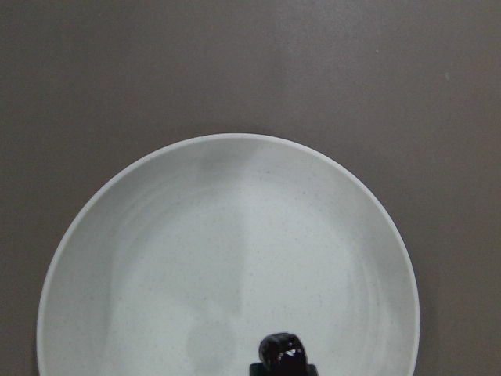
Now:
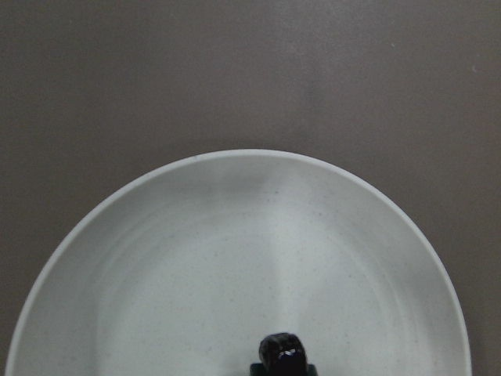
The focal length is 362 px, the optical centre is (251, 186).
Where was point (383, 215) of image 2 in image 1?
[356, 195]
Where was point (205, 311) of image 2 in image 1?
[202, 268]
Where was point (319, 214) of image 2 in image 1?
[303, 192]
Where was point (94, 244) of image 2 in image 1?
[114, 205]
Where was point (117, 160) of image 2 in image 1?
[134, 137]
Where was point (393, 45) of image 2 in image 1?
[377, 51]
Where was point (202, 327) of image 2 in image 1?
[199, 281]
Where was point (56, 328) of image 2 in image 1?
[80, 272]
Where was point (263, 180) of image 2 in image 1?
[257, 161]
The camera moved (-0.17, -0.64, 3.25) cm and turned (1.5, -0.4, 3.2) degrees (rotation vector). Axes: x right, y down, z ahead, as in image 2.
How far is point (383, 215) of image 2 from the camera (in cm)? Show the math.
Match in image 1: (356, 195)
Lens distortion: small
Corrected for the turn = (356, 195) rotated by (-1.5, 0.4, -3.2) degrees = (359, 199)
Shift in x = 359 − 383 = -24 px
Pixels from centre = 359 − 251 = 108 px
Depth = (focal length × move right − pixels from centre × move ahead) / shift = (362 × (-0.17) − 108 × 3.25) / (-24) = (-61.54 − 351) / (-24) = -412.54 / (-24) = 17.2 cm
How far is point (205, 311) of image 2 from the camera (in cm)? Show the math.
Match in image 1: (202, 268)
Lens distortion: small
Corrected for the turn = (202, 268) rotated by (-1.5, 0.4, -3.2) degrees = (209, 281)
Shift in y = 281 − 311 = -30 px
Pixels from centre = 281 − 186 = 95 px
Depth = (focal length × move down − pixels from centre × move ahead) / shift = (362 × (-0.64) − 95 × 3.25) / (-30) = (-231.68 − 308.75) / (-30) = -540.43 / (-30) = 18.0 cm
